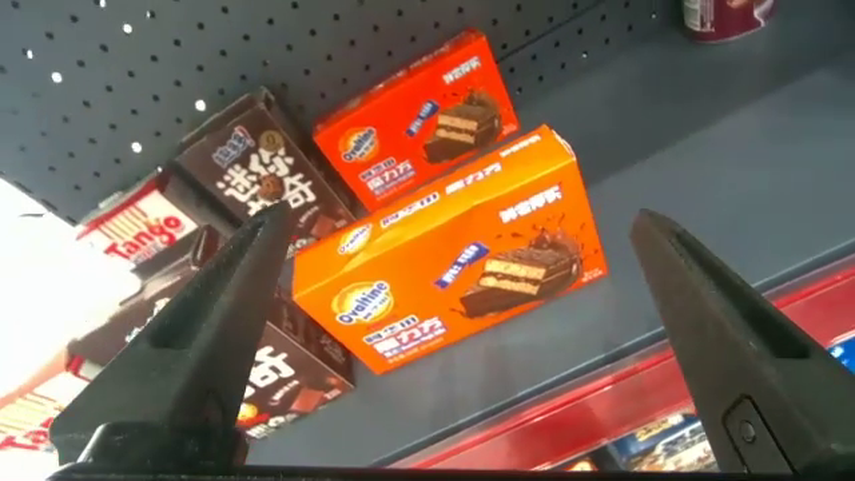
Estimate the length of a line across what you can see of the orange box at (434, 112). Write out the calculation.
Physical size ≈ 17.1 cm
Opposite edges: (337, 169), (500, 75)
Size in the image = √((500 − 337)² + (169 − 75)²) = 188 px
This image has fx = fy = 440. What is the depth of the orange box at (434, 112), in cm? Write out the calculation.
Depth = focal length × physical size / size in the image = 440 × 17.1 / 188 = 40.0 cm
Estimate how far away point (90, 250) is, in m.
0.396
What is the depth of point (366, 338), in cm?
28.3
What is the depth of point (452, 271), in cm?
25.8
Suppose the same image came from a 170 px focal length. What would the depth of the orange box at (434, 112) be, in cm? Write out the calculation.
Depth = focal length × physical size / size in the image = 170 × 17.1 / 188 = 15.5 cm
